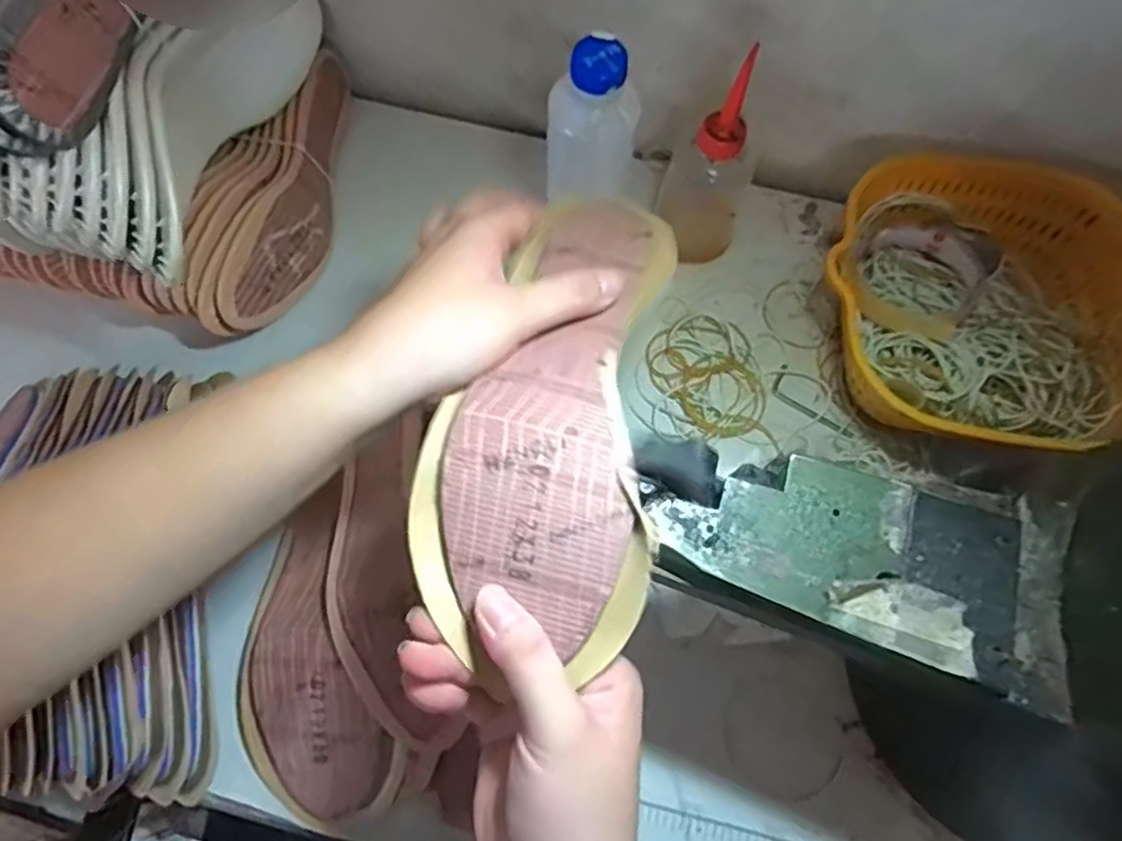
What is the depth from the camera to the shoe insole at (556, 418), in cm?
31.8
